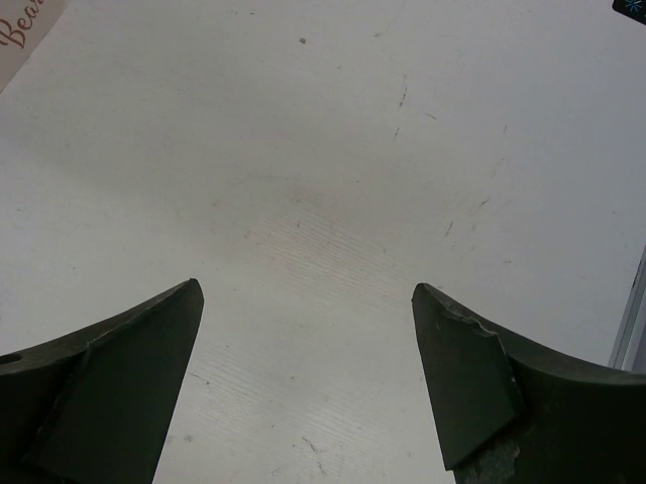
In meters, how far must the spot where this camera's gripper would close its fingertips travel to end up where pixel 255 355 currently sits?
0.216

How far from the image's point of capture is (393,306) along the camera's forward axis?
1.175 feet

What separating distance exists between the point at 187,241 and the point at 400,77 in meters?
0.256

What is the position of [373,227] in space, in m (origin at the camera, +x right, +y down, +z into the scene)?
(0.047, -0.019, 0.365)

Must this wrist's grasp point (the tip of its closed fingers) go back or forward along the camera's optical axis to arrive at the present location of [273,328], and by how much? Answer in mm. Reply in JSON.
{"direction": "forward", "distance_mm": 198}

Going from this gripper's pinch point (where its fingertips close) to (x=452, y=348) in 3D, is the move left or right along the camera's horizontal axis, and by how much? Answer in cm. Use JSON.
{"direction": "right", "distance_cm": 4.1}

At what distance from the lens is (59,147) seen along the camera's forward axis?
1.155ft

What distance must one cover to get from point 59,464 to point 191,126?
336 millimetres

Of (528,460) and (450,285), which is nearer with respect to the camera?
(528,460)

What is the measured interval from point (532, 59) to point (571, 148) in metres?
0.099

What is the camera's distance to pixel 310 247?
35.9 cm

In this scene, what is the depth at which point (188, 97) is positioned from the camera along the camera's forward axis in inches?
14.43

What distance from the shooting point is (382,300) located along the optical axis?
358 mm

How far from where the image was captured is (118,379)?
9.0 centimetres

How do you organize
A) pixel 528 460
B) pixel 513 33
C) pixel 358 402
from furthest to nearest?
pixel 513 33
pixel 358 402
pixel 528 460

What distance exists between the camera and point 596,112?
396 mm

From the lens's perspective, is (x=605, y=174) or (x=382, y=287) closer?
(x=382, y=287)

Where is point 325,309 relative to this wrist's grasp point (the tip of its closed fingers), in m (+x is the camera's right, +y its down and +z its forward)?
(0.008, 0.038, 0.204)

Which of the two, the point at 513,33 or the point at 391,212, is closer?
the point at 391,212

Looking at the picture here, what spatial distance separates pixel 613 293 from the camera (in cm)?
37.6

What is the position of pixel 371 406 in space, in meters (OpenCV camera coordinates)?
(0.043, 0.140, 0.346)

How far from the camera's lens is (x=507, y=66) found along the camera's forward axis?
39.5 cm

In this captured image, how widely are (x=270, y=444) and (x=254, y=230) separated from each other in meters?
0.186

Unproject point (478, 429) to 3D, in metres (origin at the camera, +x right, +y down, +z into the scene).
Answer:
(0.035, 0.041, 0.089)

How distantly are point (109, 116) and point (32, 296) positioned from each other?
17.3cm

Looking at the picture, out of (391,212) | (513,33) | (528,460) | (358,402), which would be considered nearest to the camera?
(528,460)

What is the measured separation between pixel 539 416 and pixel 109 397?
0.281ft
